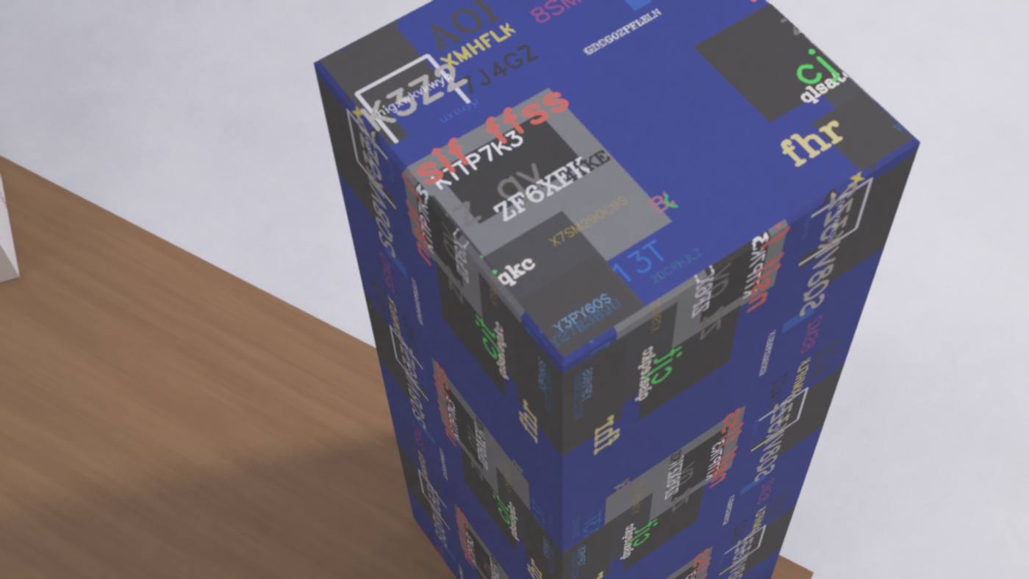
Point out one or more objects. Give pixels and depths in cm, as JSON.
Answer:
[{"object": "box", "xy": [609, 272], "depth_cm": 21.9}]

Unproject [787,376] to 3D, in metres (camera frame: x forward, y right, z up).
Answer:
(0.277, 0.052, -0.017)

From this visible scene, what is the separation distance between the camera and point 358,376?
17.06 inches

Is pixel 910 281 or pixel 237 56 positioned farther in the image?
pixel 237 56

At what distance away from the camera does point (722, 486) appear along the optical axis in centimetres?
30.4

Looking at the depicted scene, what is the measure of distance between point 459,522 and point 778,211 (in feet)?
0.50

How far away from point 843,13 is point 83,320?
0.28 metres

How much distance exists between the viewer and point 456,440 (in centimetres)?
30.2

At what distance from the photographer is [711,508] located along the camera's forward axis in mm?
311

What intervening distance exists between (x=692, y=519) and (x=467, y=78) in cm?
11.8

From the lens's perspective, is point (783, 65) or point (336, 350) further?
point (336, 350)

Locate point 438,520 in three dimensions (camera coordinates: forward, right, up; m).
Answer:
(0.374, -0.020, -0.060)

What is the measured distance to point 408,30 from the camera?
0.24m

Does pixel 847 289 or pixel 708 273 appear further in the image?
pixel 847 289

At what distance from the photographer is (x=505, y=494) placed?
0.29m

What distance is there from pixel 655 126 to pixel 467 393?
0.07 m

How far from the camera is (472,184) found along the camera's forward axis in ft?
0.75

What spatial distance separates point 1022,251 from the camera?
1.482 ft
